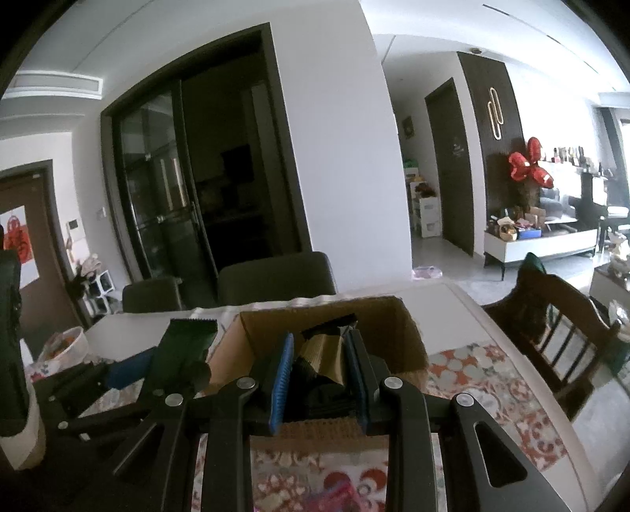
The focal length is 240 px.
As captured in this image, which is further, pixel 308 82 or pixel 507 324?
pixel 308 82

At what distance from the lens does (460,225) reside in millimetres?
2651

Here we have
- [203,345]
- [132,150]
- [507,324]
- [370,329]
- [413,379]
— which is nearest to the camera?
[203,345]

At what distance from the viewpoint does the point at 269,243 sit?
1627mm

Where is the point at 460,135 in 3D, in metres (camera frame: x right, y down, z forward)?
(1.604, -1.537, 2.082)

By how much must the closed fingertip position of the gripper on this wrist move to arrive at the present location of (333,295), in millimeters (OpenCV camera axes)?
(40, 32, 541)

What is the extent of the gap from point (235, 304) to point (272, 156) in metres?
1.04

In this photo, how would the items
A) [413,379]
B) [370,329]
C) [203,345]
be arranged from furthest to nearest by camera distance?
[370,329]
[413,379]
[203,345]

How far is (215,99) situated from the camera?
1.25 meters

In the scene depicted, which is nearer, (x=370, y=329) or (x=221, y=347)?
(x=221, y=347)

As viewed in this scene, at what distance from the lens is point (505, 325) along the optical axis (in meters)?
0.50

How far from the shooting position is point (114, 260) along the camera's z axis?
1530 millimetres

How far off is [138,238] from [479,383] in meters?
2.17

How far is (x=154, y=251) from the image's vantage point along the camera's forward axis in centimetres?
163.1

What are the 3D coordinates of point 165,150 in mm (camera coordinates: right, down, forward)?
(-1102, -868, 1326)

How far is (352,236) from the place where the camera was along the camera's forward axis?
139.1 cm

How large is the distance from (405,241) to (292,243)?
70.9 cm

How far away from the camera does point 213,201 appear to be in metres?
1.51

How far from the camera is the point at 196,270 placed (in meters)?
1.66

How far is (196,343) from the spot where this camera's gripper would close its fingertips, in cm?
9.1

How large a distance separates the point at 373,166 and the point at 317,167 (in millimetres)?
313

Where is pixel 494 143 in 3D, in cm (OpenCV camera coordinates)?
(173.4, -125.8, 168.3)

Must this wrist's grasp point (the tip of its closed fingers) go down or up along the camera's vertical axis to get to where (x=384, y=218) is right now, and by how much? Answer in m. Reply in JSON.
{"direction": "up", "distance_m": 0.342}

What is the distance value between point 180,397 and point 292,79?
1502 mm

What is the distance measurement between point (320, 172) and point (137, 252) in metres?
1.59

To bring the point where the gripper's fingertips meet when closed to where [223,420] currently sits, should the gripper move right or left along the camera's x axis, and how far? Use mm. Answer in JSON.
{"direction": "left", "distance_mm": 28}

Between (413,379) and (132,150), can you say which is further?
(132,150)
